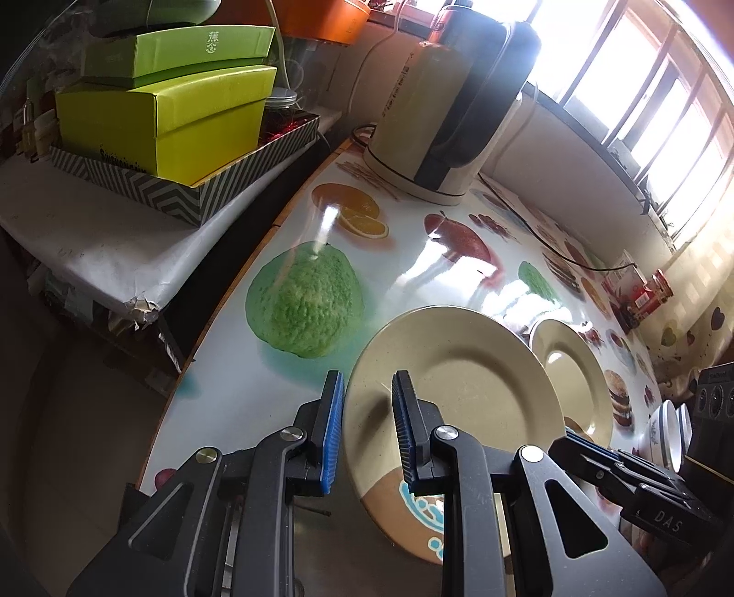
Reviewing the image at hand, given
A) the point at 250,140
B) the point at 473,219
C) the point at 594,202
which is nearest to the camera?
the point at 250,140

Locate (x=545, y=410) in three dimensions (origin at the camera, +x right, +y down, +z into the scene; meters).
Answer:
(0.117, 0.066, 0.146)

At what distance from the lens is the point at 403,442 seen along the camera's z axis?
0.08m

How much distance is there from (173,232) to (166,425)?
14.0 centimetres

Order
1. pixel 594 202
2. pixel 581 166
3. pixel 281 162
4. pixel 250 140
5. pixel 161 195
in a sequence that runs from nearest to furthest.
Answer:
pixel 161 195, pixel 250 140, pixel 281 162, pixel 581 166, pixel 594 202

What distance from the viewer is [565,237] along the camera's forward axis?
1.591 ft

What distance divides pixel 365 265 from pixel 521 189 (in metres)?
0.49

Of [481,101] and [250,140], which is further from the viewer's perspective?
[250,140]

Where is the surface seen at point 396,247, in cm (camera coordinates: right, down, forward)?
(2.7, -5.1, 23.5)

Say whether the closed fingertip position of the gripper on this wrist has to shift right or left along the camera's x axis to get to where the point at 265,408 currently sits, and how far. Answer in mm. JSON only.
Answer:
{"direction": "left", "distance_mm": 51}

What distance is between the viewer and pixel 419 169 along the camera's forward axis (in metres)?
0.28

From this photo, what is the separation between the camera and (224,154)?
0.22m

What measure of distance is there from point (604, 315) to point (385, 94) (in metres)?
0.55

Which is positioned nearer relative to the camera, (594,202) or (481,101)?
(481,101)

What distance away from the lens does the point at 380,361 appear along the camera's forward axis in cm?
13.2

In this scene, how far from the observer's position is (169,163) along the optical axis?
15.7cm

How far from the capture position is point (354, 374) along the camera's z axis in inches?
4.74

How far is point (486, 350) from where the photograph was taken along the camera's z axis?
161 mm

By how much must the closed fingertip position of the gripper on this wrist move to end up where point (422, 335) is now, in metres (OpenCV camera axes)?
(0.031, -0.020, 0.019)

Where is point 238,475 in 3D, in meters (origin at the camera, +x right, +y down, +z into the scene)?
(-0.034, 0.046, 0.061)

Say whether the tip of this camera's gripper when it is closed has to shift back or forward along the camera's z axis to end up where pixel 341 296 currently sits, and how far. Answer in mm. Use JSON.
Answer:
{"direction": "forward", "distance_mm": 56}

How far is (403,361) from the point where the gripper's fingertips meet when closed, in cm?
2.3

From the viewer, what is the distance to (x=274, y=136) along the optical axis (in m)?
0.27

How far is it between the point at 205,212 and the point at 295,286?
0.09 m

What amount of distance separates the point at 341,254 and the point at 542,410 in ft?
0.59

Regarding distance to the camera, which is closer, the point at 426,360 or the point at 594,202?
the point at 426,360

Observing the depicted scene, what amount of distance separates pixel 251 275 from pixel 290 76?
0.30m
